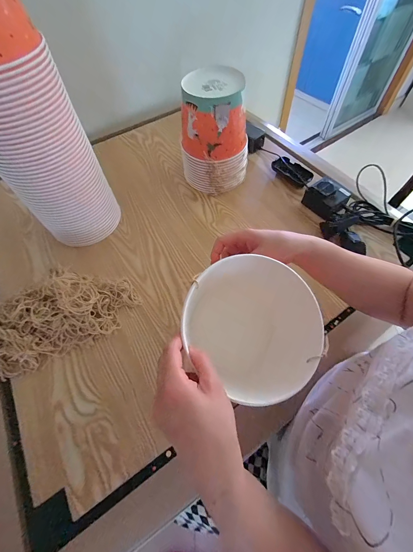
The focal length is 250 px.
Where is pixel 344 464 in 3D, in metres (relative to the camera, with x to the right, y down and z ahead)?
(0.132, 0.177, 0.269)

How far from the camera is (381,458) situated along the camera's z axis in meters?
0.246

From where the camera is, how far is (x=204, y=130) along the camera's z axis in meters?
0.485

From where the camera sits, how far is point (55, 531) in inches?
13.96

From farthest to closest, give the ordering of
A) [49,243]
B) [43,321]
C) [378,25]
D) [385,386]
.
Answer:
[378,25], [49,243], [43,321], [385,386]

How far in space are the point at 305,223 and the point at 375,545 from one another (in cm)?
50.4

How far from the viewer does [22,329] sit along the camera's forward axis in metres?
0.441

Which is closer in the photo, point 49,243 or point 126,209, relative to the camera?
point 49,243

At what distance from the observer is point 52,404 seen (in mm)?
420

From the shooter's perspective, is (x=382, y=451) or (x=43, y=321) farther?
(x=43, y=321)

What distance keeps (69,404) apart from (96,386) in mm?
44

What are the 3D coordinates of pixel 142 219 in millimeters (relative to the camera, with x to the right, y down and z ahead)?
(-155, -139, 587)

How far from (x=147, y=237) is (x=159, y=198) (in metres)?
0.123

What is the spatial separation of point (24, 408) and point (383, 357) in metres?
0.519

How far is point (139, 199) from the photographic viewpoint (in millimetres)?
616

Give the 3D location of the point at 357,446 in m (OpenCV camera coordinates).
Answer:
(0.146, 0.161, 0.269)

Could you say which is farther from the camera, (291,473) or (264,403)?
(291,473)

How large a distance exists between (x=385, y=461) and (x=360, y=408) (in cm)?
5.8

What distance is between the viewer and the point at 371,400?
0.952 ft

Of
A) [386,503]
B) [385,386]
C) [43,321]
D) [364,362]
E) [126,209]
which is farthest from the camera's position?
[126,209]

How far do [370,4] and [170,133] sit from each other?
1750mm

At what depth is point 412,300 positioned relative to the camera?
391 mm

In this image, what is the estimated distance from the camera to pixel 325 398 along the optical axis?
387 millimetres
